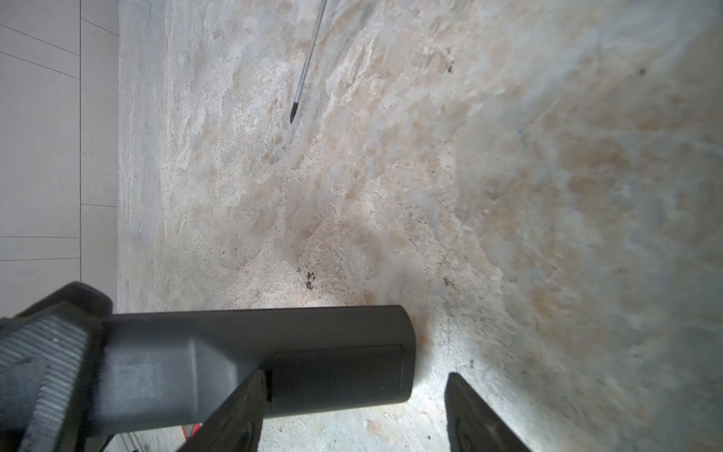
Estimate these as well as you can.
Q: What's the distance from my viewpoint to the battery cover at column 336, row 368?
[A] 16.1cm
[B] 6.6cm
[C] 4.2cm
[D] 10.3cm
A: D
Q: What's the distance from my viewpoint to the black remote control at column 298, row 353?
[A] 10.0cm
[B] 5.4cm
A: A
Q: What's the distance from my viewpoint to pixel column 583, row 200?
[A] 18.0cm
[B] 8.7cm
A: B
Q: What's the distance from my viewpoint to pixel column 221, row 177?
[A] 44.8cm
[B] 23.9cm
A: B
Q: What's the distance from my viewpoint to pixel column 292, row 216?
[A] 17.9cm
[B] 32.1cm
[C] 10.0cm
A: A
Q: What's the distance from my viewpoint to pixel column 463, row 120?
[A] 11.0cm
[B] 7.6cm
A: A
